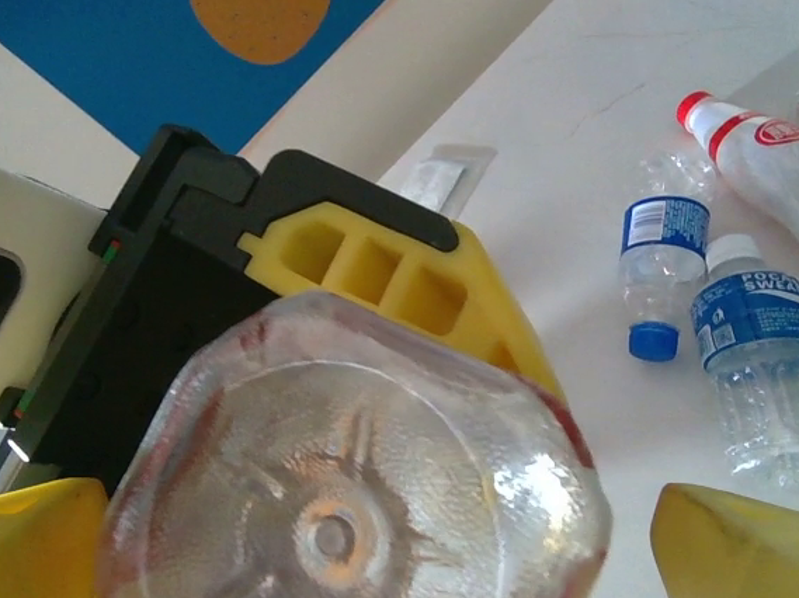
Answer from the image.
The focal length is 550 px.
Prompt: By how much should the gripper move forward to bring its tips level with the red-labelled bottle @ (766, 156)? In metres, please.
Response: approximately 0.311 m

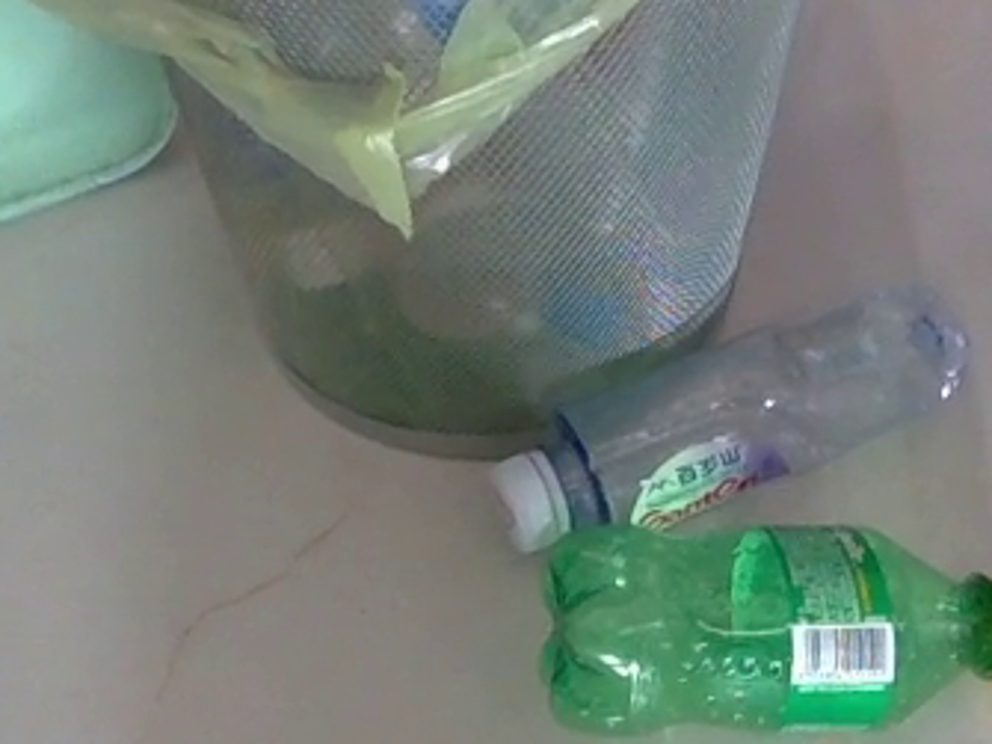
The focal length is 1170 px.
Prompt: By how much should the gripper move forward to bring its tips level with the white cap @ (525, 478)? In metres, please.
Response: approximately 0.246 m

